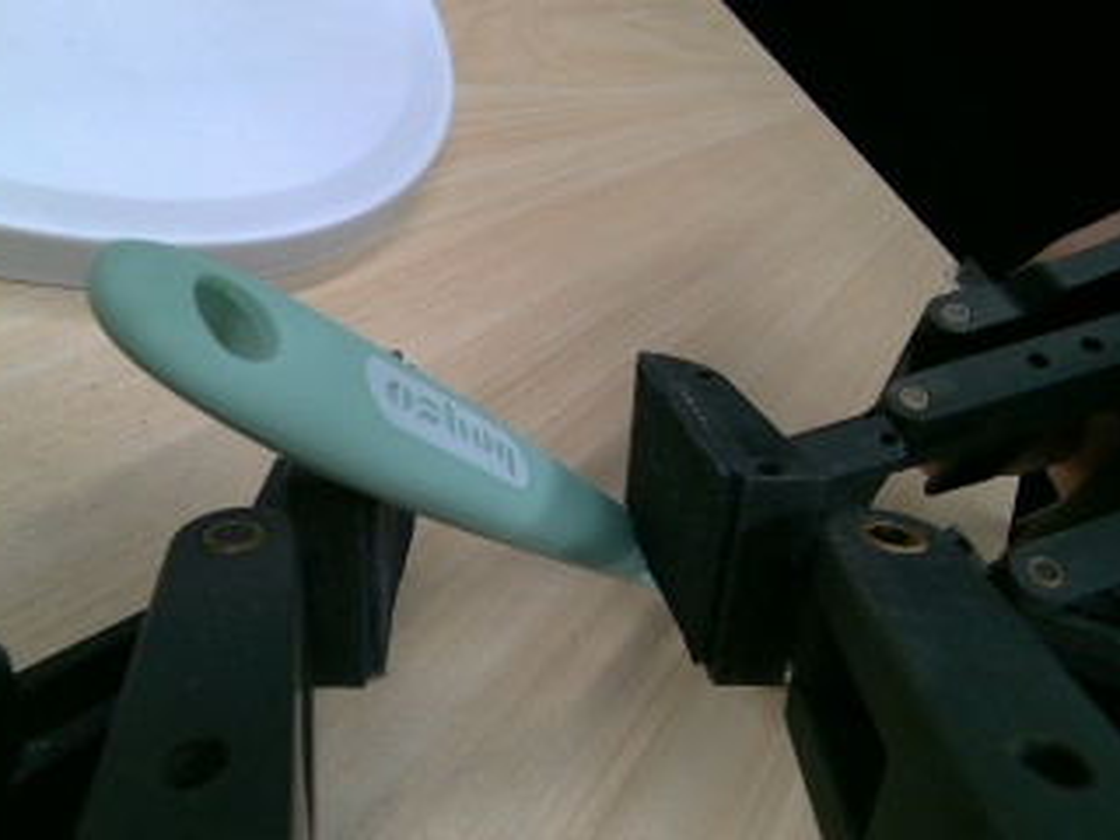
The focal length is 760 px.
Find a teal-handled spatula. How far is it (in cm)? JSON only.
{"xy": [239, 348], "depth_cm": 6.9}
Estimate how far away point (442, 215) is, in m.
0.197
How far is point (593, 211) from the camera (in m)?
0.240
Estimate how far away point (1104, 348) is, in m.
0.130
